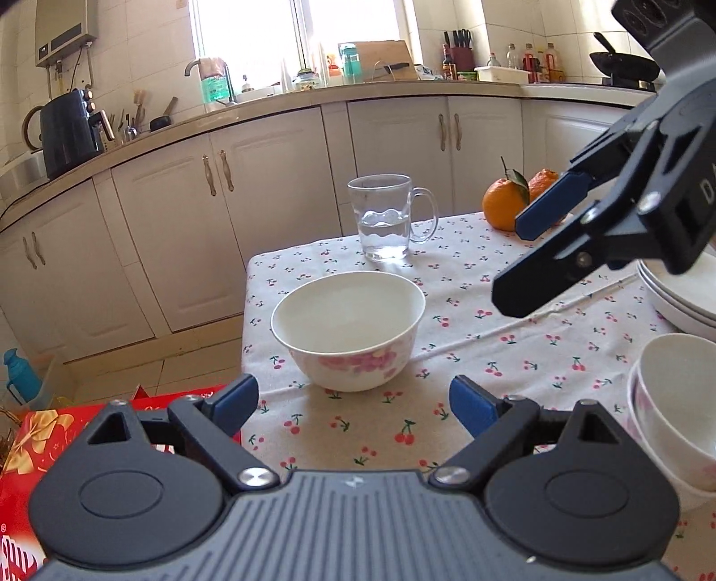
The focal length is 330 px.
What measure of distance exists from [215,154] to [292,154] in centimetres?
25.3

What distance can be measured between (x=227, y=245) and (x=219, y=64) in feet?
2.552

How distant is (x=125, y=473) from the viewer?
48 mm

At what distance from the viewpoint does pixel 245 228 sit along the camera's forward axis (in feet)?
3.550

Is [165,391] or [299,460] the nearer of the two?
[299,460]

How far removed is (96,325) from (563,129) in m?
1.974

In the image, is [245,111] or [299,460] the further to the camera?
[245,111]

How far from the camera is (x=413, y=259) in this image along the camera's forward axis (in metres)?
0.411

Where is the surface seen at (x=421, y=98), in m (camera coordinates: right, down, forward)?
(0.235, -0.712, 1.006)

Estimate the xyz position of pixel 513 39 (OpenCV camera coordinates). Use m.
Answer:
(0.775, -1.280, 1.119)

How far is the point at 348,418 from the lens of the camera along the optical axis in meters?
0.213

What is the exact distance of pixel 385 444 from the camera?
19.5cm

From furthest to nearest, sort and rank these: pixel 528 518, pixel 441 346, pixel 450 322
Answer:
1. pixel 450 322
2. pixel 441 346
3. pixel 528 518

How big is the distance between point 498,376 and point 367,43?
1.625 meters

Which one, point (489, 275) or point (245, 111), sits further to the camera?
point (245, 111)

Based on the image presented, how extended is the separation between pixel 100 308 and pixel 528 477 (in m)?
1.436

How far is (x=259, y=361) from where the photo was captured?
0.281m

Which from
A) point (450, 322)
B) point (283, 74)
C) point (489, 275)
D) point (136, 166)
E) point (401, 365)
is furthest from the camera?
point (283, 74)

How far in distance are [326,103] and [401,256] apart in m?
0.797

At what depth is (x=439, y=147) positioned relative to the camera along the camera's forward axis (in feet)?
3.666

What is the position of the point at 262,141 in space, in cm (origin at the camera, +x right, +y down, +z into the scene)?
(-29.7, -51.2, 95.7)

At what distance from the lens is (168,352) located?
47.66 inches

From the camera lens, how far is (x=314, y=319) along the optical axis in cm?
26.6
